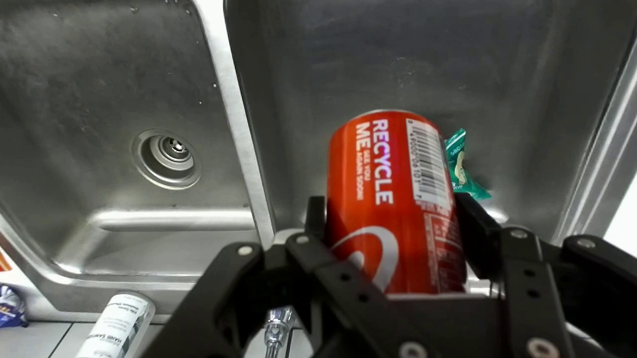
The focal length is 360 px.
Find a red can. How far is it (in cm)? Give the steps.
Location: (385, 169)
Endpoints: (327, 206), (453, 199)
Span in pixels = sqrt((453 - 327)**2 + (206 - 199)**2) = 126 px
Real span ~ 5.1 cm
Depth = focal length * real span / span in pixels = 360 * 5.1 / 126 = 14.6 cm
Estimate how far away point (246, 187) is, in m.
0.446
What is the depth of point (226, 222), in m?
0.624
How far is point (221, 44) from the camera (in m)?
0.343
